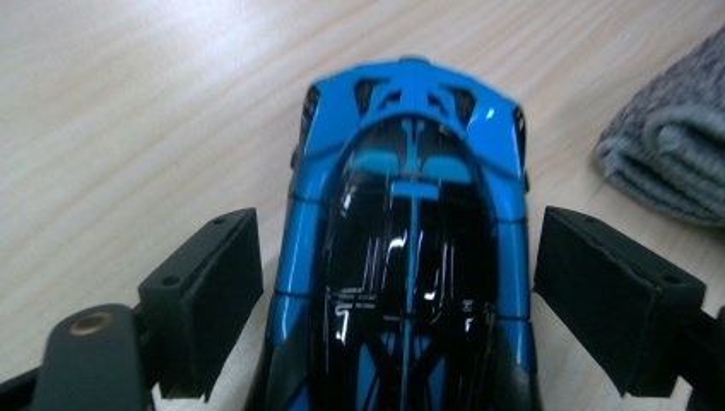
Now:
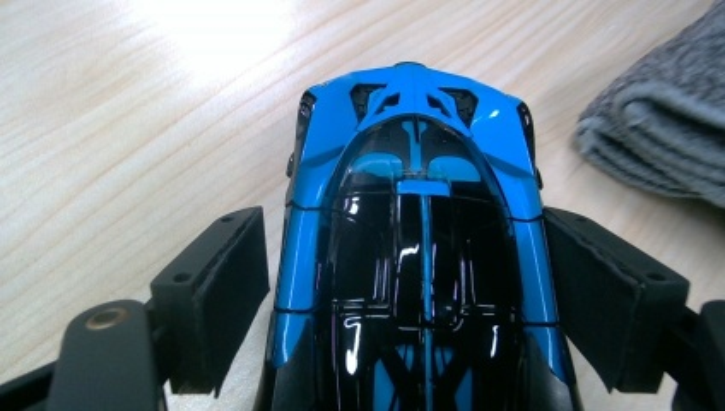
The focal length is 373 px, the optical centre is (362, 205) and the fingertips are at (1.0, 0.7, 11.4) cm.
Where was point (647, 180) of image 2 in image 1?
[674, 206]
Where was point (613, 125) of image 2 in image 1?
[640, 148]
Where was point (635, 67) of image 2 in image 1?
[666, 85]
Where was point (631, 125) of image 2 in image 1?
[665, 151]
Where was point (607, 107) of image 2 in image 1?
[633, 126]
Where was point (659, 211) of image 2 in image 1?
[685, 236]
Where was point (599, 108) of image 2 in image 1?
[623, 127]
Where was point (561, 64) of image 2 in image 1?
[576, 75]
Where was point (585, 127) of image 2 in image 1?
[609, 148]
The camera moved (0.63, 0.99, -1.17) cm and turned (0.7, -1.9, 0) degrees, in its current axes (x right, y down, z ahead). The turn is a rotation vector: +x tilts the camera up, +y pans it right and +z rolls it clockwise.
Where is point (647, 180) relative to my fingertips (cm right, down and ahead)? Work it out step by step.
In image 1: (674, 206)
Lens distortion: small
Without the rotation = (674, 206) rotated by (-0.7, 1.9, 0) degrees = (696, 211)
Parallax in x = 696 - 647 = 49 px
Pixels from centre = 696 - 362 = 334 px
Depth = (focal length × move right - pixels from centre × move ahead) / parallax = (373 × 0.63 - 334 × (-1.17)) / 49 = (234.99 - (-390.78)) / 49 = 625.77 / 49 = 12.8 cm
Right of the camera = (x - centre x) × depth / focal length = (647 - 362) × 12.8 / 373 = 9.8 cm
Down from the camera = (y - centre y) × depth / focal length = (180 - 205) × 12.8 / 373 = -0.9 cm
From the fingertips = (right, down, depth) - fingertips = (9.8, -0.9, 12.8) - (1.0, 0.7, 11.4) = (8.8, -1.6, 1.4) cm
If I closed now, would that point be between the fingertips? no
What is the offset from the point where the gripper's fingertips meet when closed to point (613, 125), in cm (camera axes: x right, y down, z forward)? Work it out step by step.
In image 1: (640, 148)
Lens distortion: small
Without the rotation = (640, 148) rotated by (-0.7, 1.9, 0) degrees = (659, 151)
Parallax in x = 659 - 613 = 46 px
Pixels from centre = 659 - 362 = 297 px
Depth = (focal length × move right - pixels from centre × move ahead) / parallax = (373 × 0.63 - 297 × (-1.17)) / 46 = (234.99 - (-347.49)) / 46 = 582.48 / 46 = 12.7 cm
Right of the camera = (x - centre x) × depth / focal length = (613 - 362) × 12.7 / 373 = 8.5 cm
Down from the camera = (y - centre y) × depth / focal length = (125 - 205) × 12.7 / 373 = -2.7 cm
From the fingertips = (right, down, depth) - fingertips = (8.5, -2.7, 12.7) - (1.0, 0.7, 11.4) = (7.5, -3.4, 1.3) cm
If I closed now, would that point be between the fingertips? no
